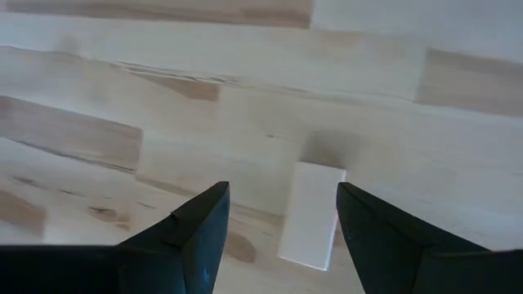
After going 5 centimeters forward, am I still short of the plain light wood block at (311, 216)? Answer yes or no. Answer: no
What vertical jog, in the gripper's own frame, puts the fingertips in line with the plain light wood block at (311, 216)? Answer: 3.5 centimeters down
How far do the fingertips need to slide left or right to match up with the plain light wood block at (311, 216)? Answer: 1.8 centimeters to the right
